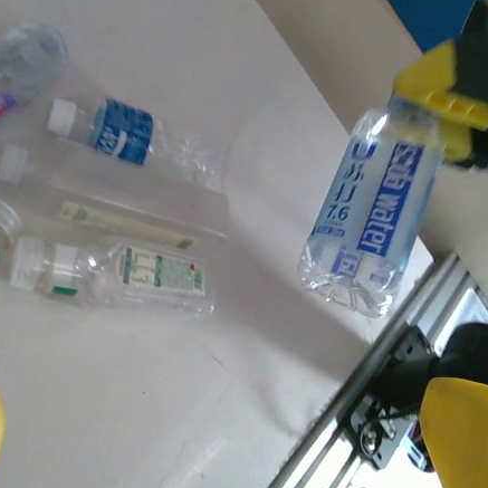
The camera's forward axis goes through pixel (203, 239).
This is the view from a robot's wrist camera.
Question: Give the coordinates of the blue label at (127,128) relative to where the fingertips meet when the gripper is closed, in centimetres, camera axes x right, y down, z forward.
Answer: -6.9, -13.4, 29.8

